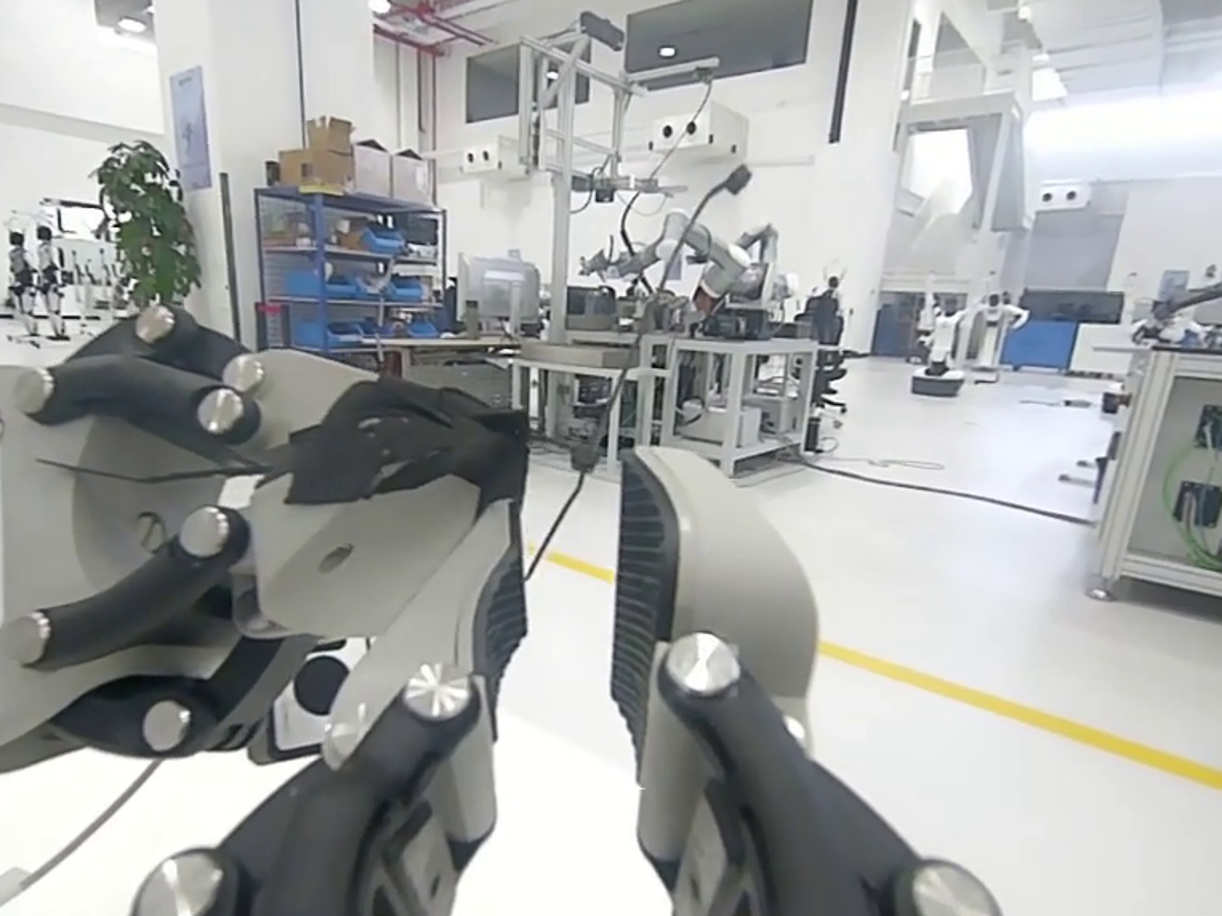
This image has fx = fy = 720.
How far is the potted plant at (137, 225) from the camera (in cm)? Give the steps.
True size ≈ 47.2 cm
Opposite edges: (110, 232), (186, 213)
Size in the image = √((186 − 110)² + (232 − 213)²) = 78 px
Distance from the camera = focal length × true size / size in the image = 720 × 47.2 / 78 = 435.7 cm
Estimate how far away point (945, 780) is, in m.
1.60
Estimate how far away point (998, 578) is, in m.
2.81
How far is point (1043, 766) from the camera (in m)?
1.67
